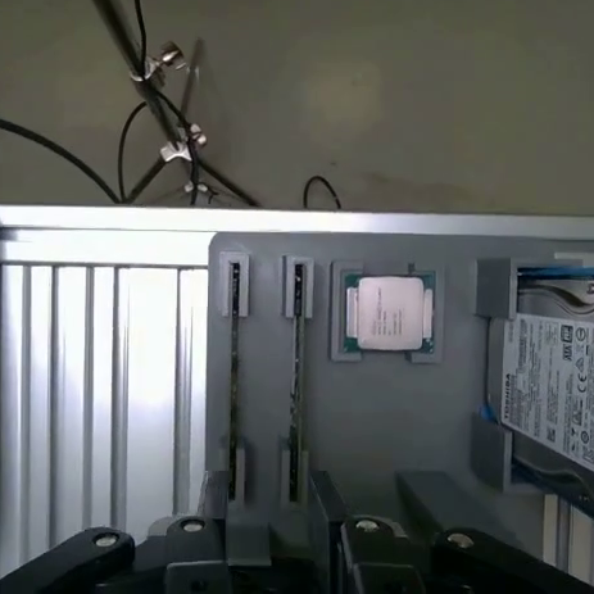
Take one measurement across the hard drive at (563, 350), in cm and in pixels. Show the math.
Actual size: about 10.5 cm
Edges: (563, 272), (563, 497)
Apparent size = 497 - 272 = 225 px
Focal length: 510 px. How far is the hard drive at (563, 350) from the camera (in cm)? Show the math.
Distance from the camera = focal length * actual size / apparent size = 510 * 10.5 / 225 = 23.8 cm
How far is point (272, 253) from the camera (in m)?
0.30
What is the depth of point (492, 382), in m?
0.29
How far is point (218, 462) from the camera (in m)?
0.30
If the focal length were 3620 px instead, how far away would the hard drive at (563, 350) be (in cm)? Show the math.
Distance from the camera = focal length * actual size / apparent size = 3620 * 10.5 / 225 = 168.9 cm
